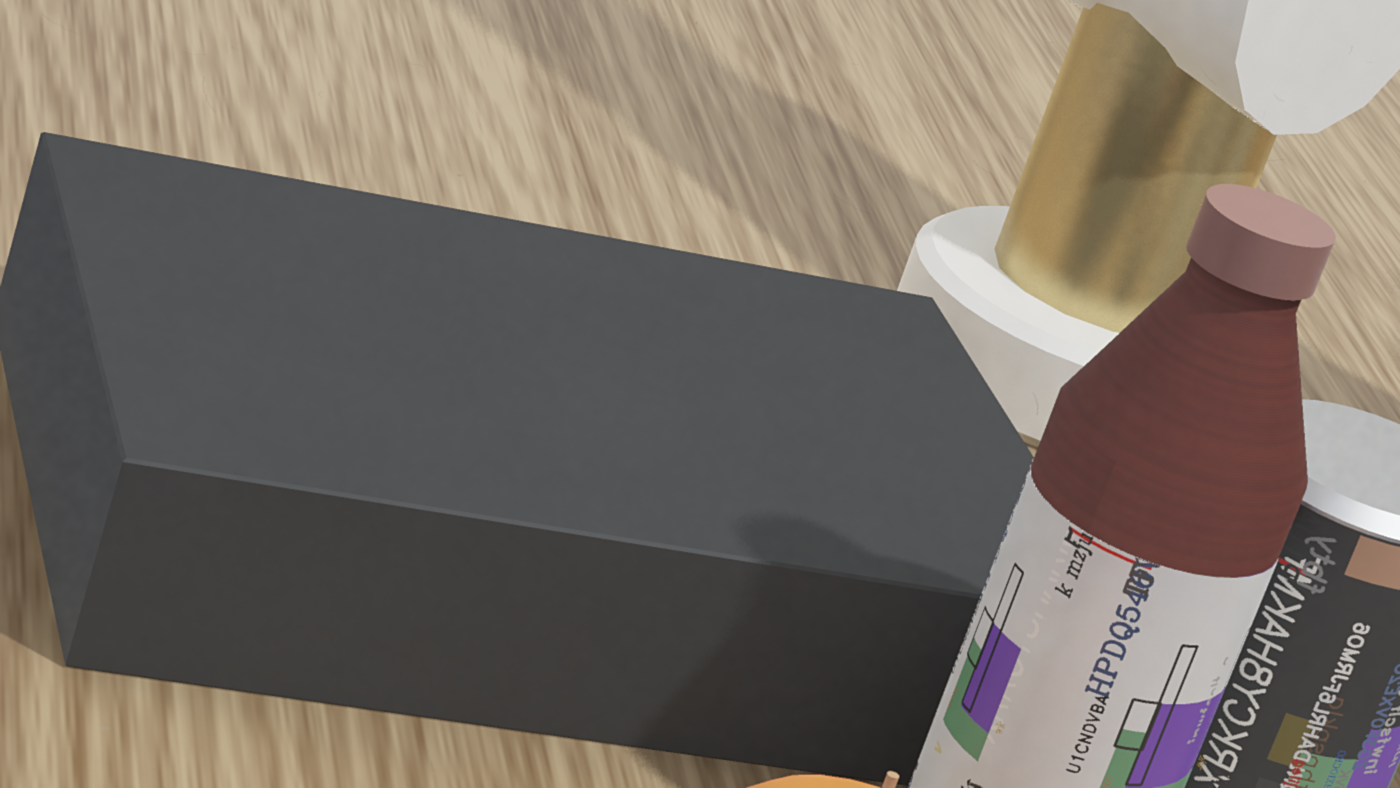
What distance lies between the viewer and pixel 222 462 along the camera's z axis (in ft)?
3.13

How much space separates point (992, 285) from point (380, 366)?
11.35 inches

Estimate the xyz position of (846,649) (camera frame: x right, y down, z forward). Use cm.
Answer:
(3.5, 6.1, 101.1)

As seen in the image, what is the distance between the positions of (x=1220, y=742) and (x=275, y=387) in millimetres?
238

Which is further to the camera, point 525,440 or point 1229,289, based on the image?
point 525,440

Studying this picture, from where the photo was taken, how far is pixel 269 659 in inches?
38.34

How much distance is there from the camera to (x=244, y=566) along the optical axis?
0.96m

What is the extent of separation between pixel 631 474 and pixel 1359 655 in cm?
17.9

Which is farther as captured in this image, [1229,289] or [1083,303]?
[1083,303]

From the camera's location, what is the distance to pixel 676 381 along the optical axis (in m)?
1.07

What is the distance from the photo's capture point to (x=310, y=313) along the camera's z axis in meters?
1.04

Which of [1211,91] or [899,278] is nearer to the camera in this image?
[1211,91]

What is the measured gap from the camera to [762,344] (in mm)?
1111

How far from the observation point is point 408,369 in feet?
3.38

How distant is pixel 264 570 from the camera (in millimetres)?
962

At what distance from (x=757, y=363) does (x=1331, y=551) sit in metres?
0.19

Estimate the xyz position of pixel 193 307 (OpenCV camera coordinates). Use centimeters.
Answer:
(-12.3, -2.1, 102.3)
